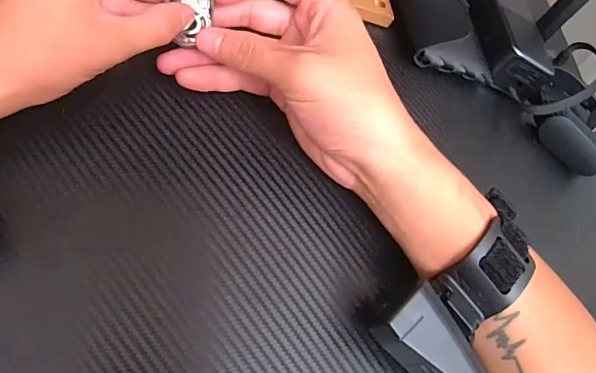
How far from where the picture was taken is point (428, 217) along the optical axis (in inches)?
8.92

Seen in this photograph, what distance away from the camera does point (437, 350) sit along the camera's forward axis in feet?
0.701

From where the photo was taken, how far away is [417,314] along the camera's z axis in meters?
0.213

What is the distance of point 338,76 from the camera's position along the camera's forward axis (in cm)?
21.7

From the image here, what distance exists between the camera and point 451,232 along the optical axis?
226 millimetres

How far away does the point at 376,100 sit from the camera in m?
0.220

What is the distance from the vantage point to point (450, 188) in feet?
0.732

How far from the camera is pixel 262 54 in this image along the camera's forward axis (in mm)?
223

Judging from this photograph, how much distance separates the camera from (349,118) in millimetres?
215
